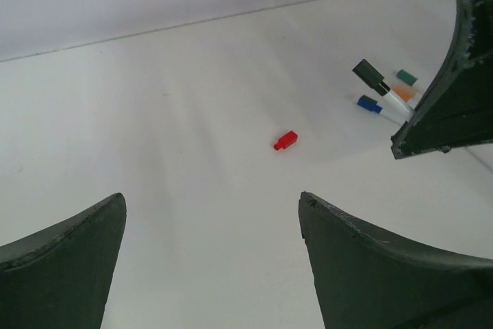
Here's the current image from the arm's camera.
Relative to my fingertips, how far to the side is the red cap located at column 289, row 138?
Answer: Close to 99 millimeters right.
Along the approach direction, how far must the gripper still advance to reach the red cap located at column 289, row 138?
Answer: 189 millimeters from the fingertips.
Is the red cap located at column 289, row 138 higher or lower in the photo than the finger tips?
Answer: In the photo, the red cap located at column 289, row 138 appears higher than the finger tips.
